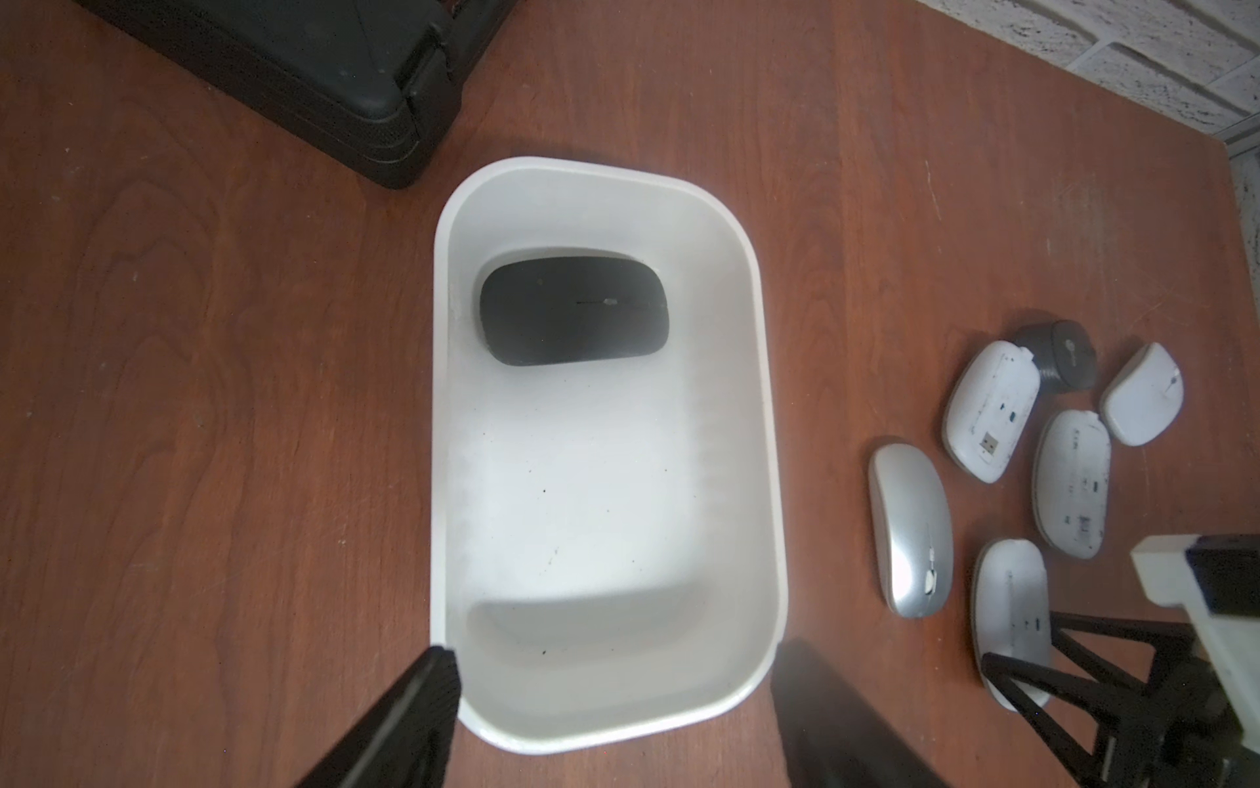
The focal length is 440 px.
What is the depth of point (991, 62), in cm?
43.3
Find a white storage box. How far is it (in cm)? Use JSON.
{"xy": [610, 600], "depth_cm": 25.3}
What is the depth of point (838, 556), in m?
0.307
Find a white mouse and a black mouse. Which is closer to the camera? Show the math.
White mouse: at (907, 490), depth: about 30.6 cm
Black mouse: at (566, 310), depth: about 24.3 cm
Comparison: 24.3 < 30.6
Closer to the camera: black mouse
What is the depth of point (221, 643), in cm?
20.5
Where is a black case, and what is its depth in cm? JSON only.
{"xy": [352, 69], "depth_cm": 19.2}
